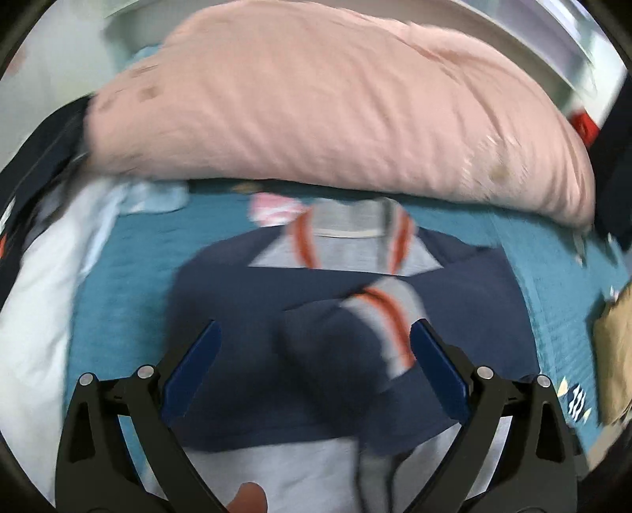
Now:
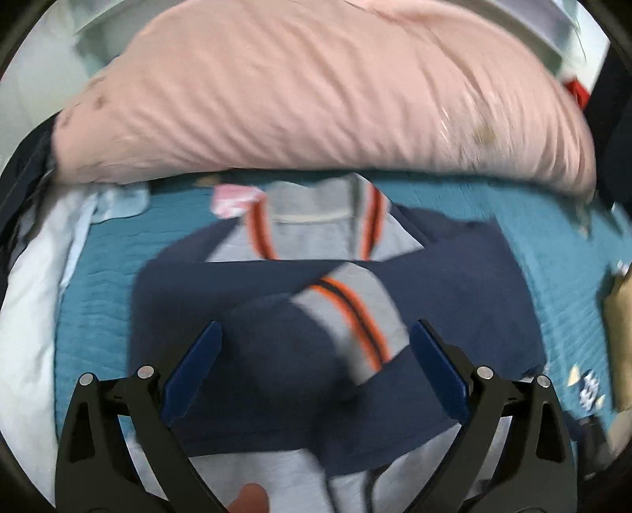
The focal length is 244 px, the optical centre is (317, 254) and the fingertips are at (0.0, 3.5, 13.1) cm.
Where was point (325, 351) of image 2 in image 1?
[369, 350]
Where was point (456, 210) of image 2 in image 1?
[469, 235]
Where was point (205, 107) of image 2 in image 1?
[263, 118]
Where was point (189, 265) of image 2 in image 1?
[234, 267]
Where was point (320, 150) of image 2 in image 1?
[362, 174]
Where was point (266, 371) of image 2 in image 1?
[315, 367]
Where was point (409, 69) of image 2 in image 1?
[444, 108]
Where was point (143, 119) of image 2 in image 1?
[197, 118]
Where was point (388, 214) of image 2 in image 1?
[413, 236]
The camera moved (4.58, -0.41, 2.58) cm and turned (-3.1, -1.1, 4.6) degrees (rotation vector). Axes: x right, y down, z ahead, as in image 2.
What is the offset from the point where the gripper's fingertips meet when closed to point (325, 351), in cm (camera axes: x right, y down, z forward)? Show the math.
Match in image 1: (369, 350)
Lens distortion: too large to triangulate
Estimated depth ≈ 15.0 cm
Right of the camera ≈ 0.6 cm
Down from the camera ≈ 6.3 cm
Offset = (right, down, depth) − fingertips = (0.6, 6.3, 15.0) − (0.0, 3.5, 13.1) = (0.6, 2.8, 1.9) cm
Would closing now pinch that exact spot? no
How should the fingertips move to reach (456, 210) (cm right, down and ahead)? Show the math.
Match in image 1: (469, 235)
Lens distortion: too large to triangulate
Estimated depth ≈ 27.6 cm
Right of the camera ≈ 18.2 cm
Down from the camera ≈ -5.9 cm
Offset = (right, down, depth) − fingertips = (18.2, -5.9, 27.6) − (0.0, 3.5, 13.1) = (18.2, -9.4, 14.5) cm
Would closing now pinch that exact spot? no
